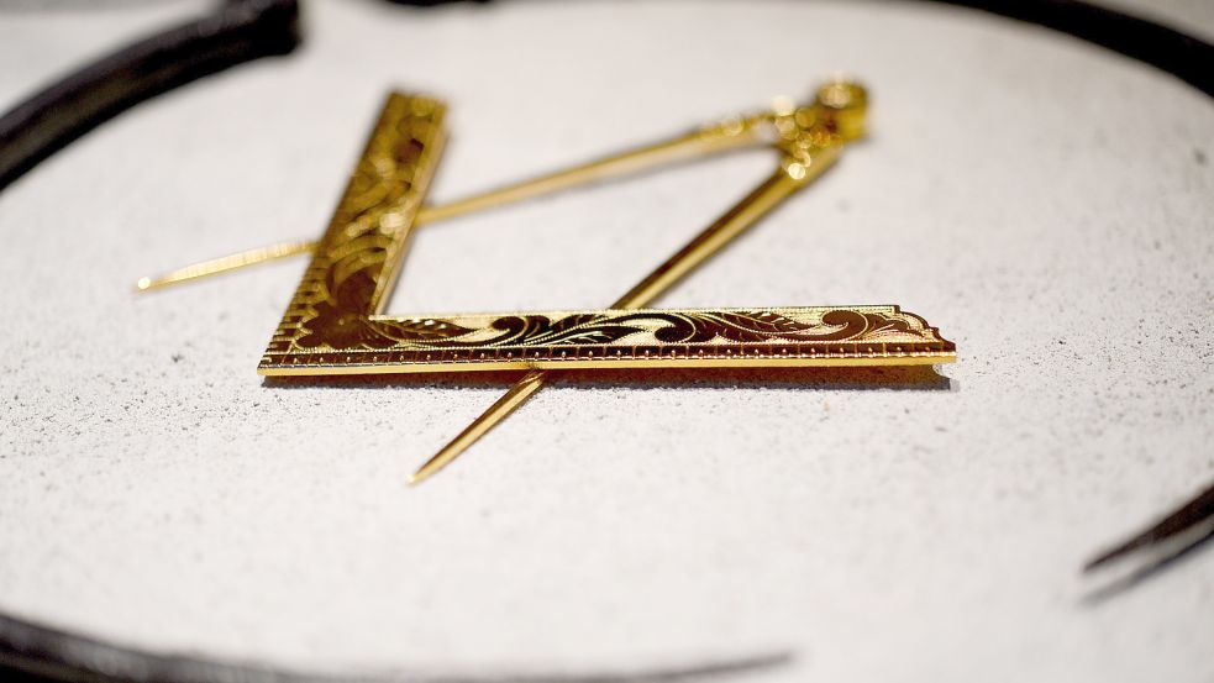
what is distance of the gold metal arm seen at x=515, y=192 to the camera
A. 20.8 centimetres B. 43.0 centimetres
A. 20.8 centimetres
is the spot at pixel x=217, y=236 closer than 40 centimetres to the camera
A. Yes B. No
A. Yes
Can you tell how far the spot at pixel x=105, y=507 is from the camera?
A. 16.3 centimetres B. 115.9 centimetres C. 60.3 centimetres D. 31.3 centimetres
A. 16.3 centimetres
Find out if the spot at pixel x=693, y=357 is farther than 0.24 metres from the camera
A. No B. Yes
A. No
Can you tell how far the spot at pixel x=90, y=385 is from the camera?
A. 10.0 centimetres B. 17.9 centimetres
B. 17.9 centimetres
